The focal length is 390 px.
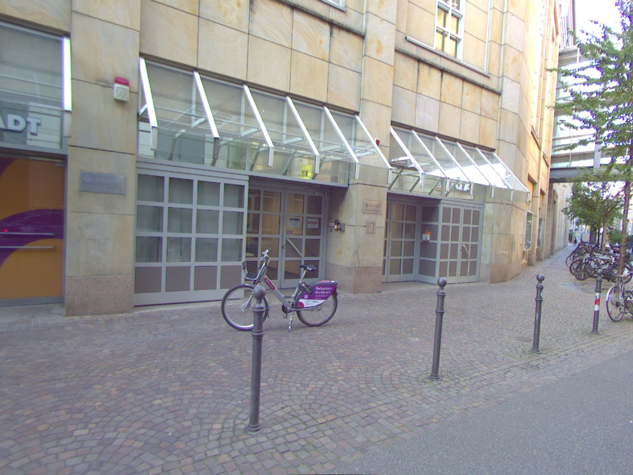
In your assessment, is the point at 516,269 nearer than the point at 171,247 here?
No

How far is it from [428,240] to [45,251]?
8.74 metres

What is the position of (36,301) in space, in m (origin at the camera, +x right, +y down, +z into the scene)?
(-4.43, 0.97, 6.44)

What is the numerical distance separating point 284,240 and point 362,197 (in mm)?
2020

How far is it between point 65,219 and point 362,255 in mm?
5548

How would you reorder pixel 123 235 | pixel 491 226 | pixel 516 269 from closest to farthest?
pixel 123 235, pixel 491 226, pixel 516 269

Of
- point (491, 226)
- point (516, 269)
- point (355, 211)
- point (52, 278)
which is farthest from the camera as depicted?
point (516, 269)

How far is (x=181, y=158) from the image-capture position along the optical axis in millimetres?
6876

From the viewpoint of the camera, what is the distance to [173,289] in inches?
273

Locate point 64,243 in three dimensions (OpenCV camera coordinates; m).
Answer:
(-3.56, 0.08, 5.73)

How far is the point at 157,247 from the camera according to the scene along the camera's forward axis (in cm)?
679

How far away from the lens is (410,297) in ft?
27.8

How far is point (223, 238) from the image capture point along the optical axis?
7.53 meters

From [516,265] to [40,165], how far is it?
14425 mm

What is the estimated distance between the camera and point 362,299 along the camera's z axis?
831cm

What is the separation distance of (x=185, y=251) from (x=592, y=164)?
2309 cm

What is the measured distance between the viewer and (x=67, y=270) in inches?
227

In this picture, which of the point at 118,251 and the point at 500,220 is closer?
the point at 118,251

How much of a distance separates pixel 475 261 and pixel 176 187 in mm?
8887

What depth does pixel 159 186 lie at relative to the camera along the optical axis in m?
6.79

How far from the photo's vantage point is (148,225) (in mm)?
6835

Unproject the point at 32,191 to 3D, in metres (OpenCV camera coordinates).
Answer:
(-4.45, -0.69, 6.39)
